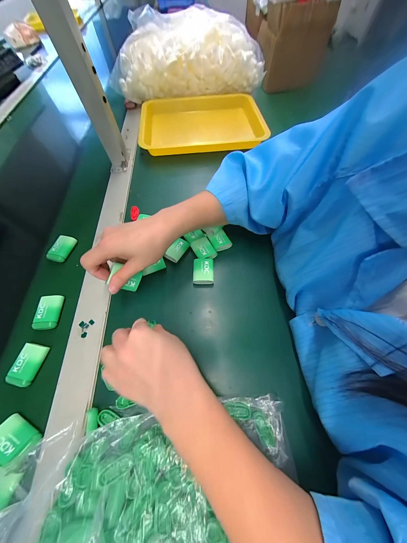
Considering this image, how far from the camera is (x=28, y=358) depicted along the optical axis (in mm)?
253

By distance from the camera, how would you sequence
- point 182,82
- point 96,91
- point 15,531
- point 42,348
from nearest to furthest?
1. point 15,531
2. point 42,348
3. point 96,91
4. point 182,82

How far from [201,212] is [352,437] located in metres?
0.29

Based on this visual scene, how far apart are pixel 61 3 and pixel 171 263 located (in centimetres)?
40.0

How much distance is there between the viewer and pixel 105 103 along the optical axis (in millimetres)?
364

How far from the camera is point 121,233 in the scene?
218mm

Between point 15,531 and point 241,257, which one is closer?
point 15,531

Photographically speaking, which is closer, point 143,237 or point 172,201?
point 143,237

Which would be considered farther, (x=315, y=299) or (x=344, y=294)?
(x=315, y=299)

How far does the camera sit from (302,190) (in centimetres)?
22.9

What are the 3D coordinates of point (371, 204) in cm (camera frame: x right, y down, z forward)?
(15.9, -6.3, 17.3)

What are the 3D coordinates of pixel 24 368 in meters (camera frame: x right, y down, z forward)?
(-0.243, 0.132, 0.248)

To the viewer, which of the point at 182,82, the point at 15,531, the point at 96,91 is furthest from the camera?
the point at 182,82

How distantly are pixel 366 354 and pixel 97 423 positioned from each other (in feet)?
0.98

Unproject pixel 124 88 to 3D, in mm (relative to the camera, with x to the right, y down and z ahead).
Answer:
(-229, -529, 528)

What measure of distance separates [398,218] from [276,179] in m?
0.14

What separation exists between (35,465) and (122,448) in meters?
0.09

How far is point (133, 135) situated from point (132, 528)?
2.494 ft

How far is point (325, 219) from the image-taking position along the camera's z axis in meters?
0.23

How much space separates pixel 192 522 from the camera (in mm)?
162

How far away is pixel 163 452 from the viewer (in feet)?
0.61

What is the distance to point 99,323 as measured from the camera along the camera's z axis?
28.2cm

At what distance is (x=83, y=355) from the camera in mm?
260
